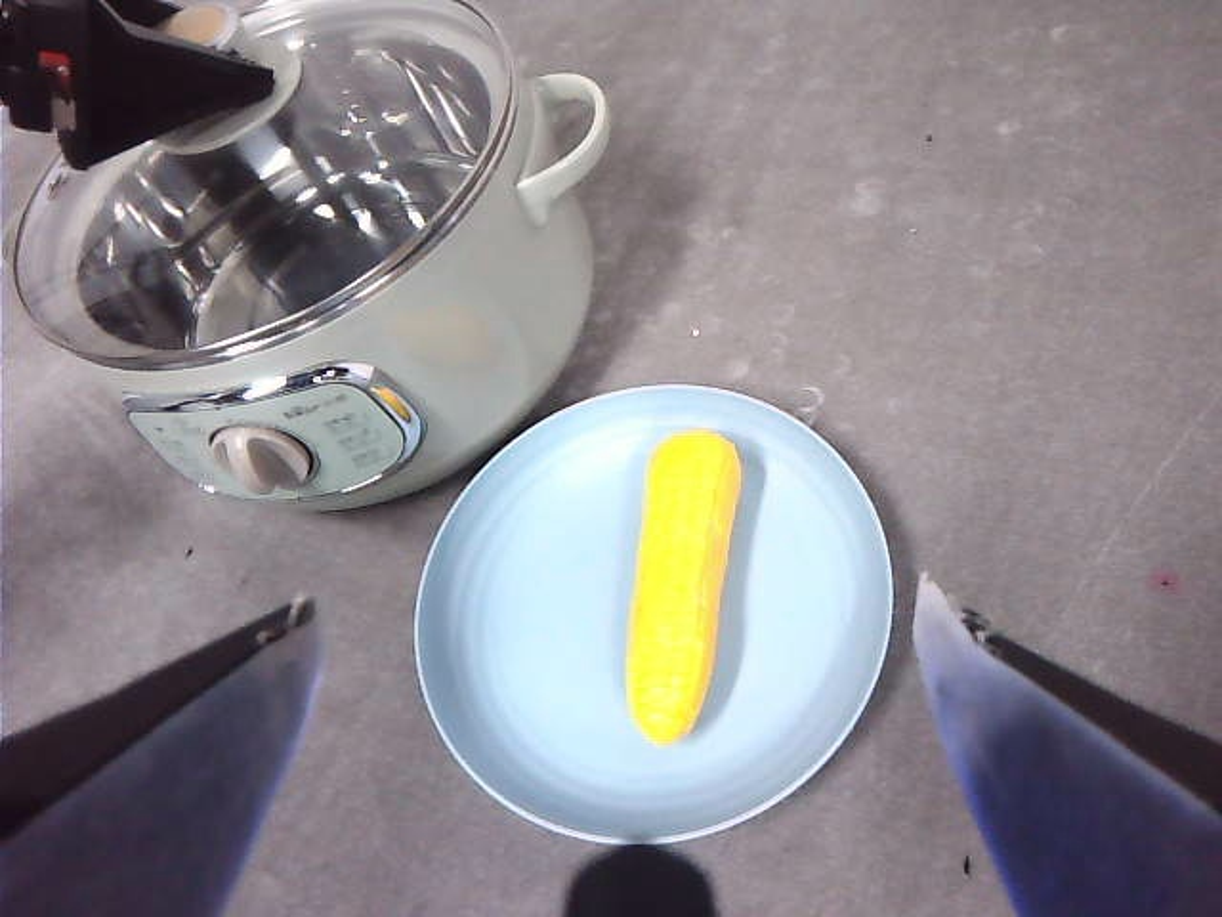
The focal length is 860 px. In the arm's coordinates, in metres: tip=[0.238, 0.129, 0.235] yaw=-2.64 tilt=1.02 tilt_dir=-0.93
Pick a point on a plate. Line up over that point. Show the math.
Plate: at (535, 633)
Going straight down, the gripper lands at: (749, 886)
Error right in the image ≈ -0.084 m
Error up in the image ≈ 0.100 m
Image right, in the arm's axes = (cos(yaw), sin(yaw)) = (cos(-2.64), sin(-2.64)) = (-0.877, -0.481)
Image up, in the arm's axes = (-sin(yaw), cos(yaw)) = (0.481, -0.877)
Move = error right × image right + error up × image up = -0.084 × (-0.877, -0.481) + 0.100 × (0.481, -0.877) = (0.122, -0.047) m
New position = tip + move = (0.238, 0.129) + (0.122, -0.047) = (0.360, 0.082) m
Length of the move = √(0.122² + (-0.047)²) = 0.131 m
Lined up to begin with (within 0.02 m)? 0.131 ≥ 0.02, so no
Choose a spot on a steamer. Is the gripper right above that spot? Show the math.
Steamer: at (480, 308)
Going straight down, the gripper lands at: (749, 886)
Error right in the image ≈ -0.088 m
Error up in the image ≈ 0.203 m
Image right, in the arm's axes = (cos(yaw), sin(yaw)) = (cos(-2.64), sin(-2.64)) = (-0.877, -0.481)
Image up, in the arm's axes = (-sin(yaw), cos(yaw)) = (0.481, -0.877)
Move = error right × image right + error up × image up = -0.088 × (-0.877, -0.481) + 0.203 × (0.481, -0.877) = (0.175, -0.136) m
New position = tip + move = (0.238, 0.129) + (0.175, -0.136) = (0.413, -0.007) m
Length of the move = √(0.175² + (-0.136)²) = 0.222 m
Lined up (within 0.02 m)? 0.222 ≥ 0.02, so no
